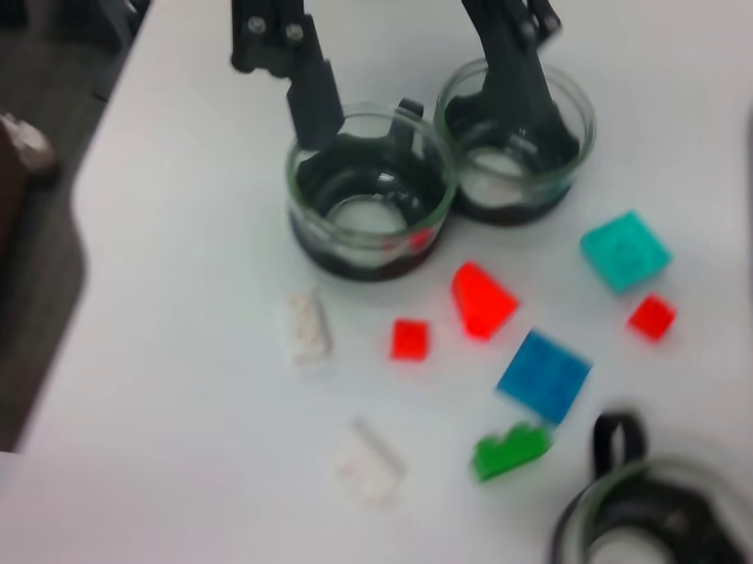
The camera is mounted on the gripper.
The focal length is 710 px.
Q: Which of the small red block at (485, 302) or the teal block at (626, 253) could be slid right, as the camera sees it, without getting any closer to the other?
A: the teal block
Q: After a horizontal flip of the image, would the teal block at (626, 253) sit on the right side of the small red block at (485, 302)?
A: no
